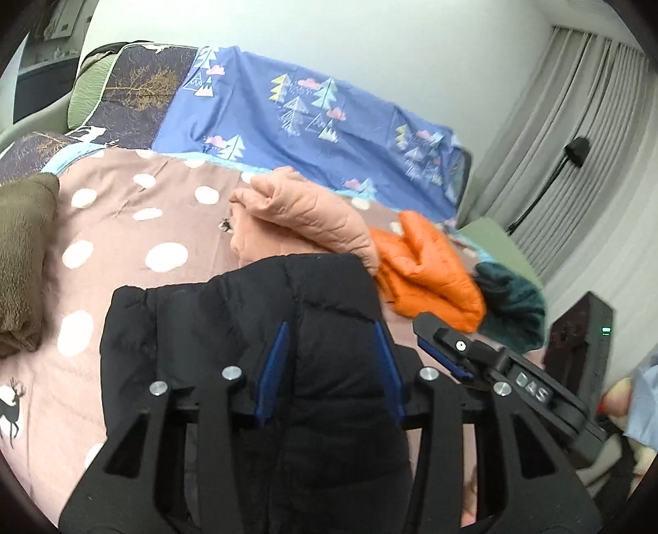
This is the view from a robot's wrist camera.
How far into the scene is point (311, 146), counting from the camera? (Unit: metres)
about 0.932 metres

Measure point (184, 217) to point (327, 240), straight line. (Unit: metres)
about 0.317 metres

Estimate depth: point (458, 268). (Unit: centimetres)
about 42.4 centimetres

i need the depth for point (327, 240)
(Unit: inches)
about 13.2 inches

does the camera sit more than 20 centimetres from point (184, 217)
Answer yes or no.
yes

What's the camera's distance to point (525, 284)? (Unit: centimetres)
about 46.3 centimetres

